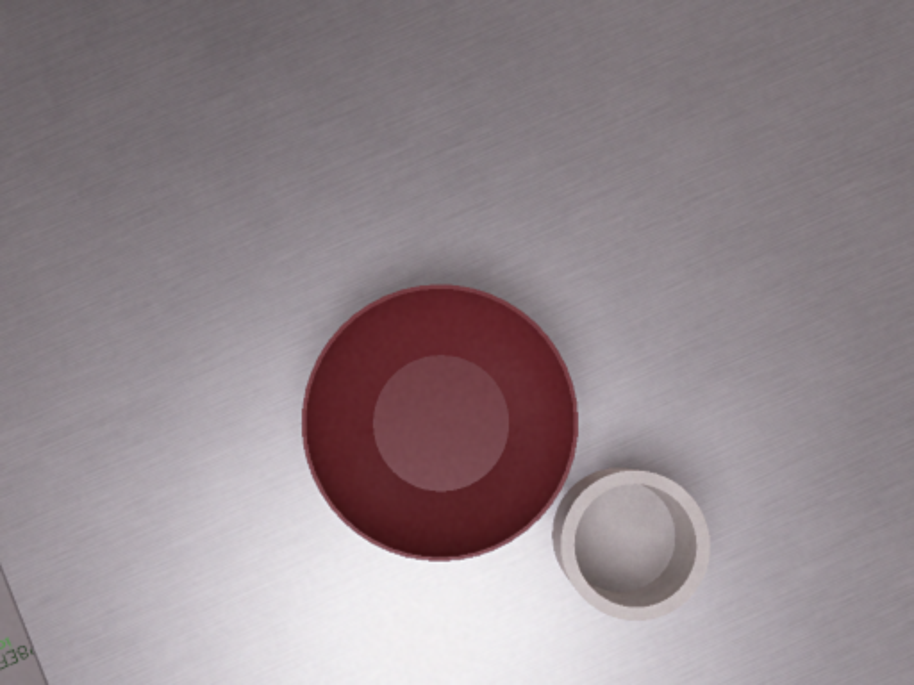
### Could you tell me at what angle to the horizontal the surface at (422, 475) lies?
0°

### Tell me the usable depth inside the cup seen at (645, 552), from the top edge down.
0.04 m

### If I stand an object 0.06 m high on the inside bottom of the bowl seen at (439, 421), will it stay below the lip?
no

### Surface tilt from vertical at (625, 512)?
90°

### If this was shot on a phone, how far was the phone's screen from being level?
5°

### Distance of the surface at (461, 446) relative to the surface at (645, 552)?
0.09 m

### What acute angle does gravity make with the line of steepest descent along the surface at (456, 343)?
49°

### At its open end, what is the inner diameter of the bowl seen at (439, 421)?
0.10 m

